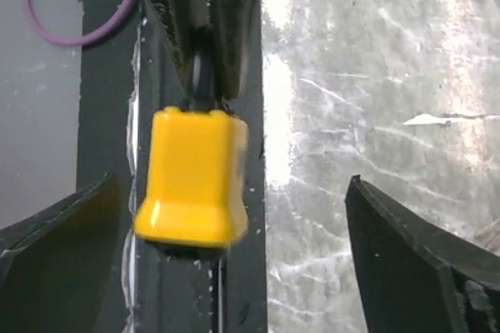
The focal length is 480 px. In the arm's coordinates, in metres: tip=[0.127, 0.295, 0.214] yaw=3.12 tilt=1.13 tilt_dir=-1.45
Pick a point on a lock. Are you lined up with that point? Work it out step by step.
Lock: pixel (192, 207)
Spot straight below the gripper: (231, 191)
Gap right in the image: about -0.003 m
Gap up in the image: about -0.006 m
Image right, in the arm's axes = (cos(yaw), sin(yaw)) = (cos(3.12), sin(3.12)) = (-1.000, 0.022)
Image up, in the arm's axes = (-sin(yaw), cos(yaw)) = (-0.022, -1.000)
Move = gap right * image right + gap up * image up = -0.003 * (-1.000, 0.022) + (-0.006) * (-0.022, -1.000) = (0.003, 0.006) m
New position = tip + move = (0.127, 0.295) + (0.003, 0.006) = (0.130, 0.301) m
Length of the move = sqrt(0.003^2 + 0.006^2) = 0.007 m
Lined up (within 0.02 m)? 0.007 < 0.02, so yes
